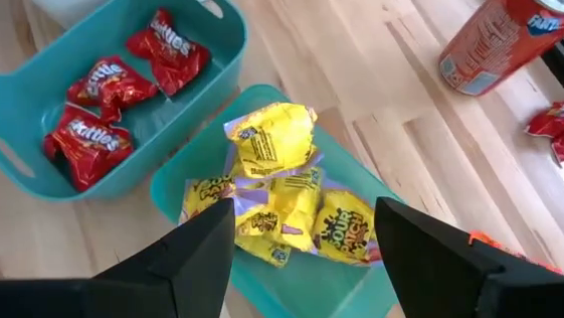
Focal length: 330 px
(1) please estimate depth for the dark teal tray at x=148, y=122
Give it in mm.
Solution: 313 mm.
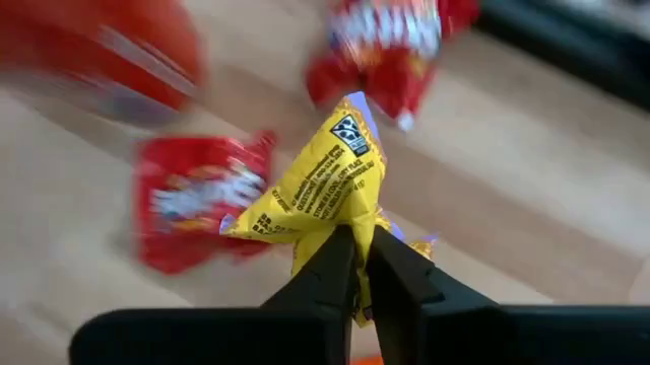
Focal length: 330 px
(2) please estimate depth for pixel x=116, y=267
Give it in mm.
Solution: 168 mm.
